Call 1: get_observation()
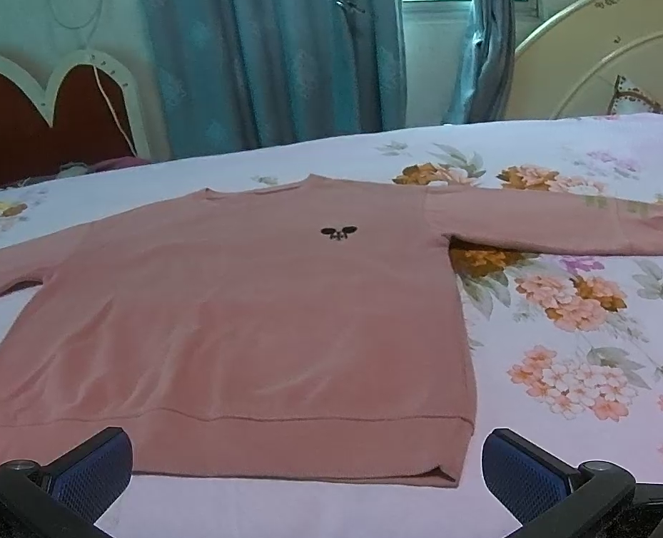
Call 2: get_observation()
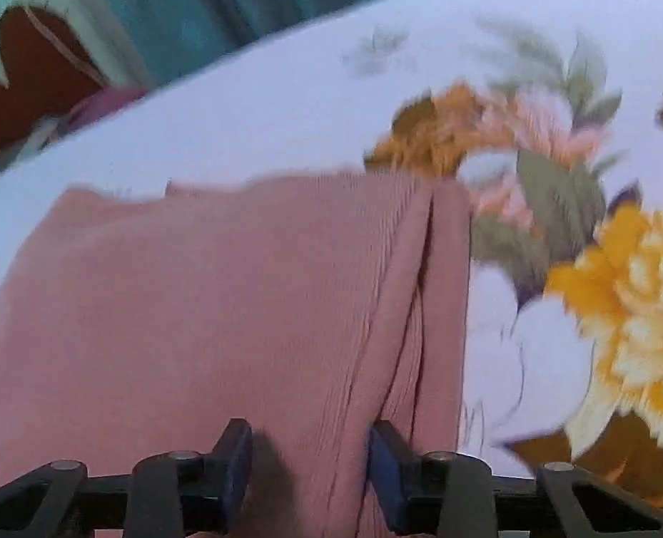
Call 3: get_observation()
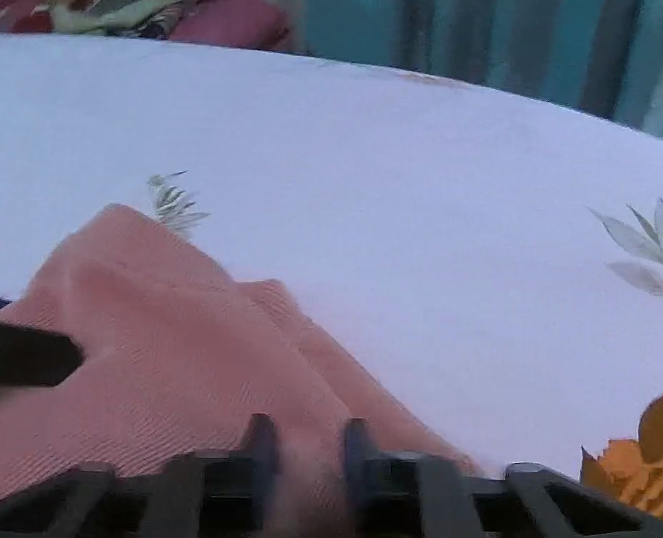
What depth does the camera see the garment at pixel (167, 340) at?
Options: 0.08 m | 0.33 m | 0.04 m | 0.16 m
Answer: 0.16 m
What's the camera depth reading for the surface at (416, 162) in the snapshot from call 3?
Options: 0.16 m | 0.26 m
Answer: 0.26 m
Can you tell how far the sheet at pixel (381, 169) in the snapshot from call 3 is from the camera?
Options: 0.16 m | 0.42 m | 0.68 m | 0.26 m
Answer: 0.26 m
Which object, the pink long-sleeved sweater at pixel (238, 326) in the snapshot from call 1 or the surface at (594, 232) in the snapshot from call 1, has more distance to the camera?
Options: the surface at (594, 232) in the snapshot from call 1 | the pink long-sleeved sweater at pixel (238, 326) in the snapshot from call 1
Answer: the surface at (594, 232) in the snapshot from call 1
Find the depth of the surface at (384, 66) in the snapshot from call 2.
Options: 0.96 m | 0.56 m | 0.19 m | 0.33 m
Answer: 0.33 m
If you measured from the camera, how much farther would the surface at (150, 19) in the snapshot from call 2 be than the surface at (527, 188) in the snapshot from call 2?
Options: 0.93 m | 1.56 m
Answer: 0.93 m
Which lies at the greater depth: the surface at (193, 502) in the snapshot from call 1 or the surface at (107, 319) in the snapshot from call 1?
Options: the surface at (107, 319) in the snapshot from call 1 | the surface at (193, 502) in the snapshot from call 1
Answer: the surface at (107, 319) in the snapshot from call 1
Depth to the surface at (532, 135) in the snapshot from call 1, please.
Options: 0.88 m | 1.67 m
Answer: 0.88 m
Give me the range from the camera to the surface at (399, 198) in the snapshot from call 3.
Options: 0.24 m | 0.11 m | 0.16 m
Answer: 0.24 m
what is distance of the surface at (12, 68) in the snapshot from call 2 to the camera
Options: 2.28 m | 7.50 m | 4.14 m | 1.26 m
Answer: 1.26 m
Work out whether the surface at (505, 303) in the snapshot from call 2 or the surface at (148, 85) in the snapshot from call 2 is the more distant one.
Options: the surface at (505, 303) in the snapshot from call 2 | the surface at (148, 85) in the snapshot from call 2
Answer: the surface at (148, 85) in the snapshot from call 2
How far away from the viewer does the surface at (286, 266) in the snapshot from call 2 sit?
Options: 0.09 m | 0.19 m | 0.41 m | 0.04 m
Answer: 0.19 m
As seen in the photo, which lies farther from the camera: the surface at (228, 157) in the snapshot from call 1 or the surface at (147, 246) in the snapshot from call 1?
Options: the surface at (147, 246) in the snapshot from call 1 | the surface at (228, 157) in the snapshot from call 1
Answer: the surface at (228, 157) in the snapshot from call 1
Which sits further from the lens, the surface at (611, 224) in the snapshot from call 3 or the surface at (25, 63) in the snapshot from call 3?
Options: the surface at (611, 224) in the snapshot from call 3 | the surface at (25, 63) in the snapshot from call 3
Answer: the surface at (25, 63) in the snapshot from call 3
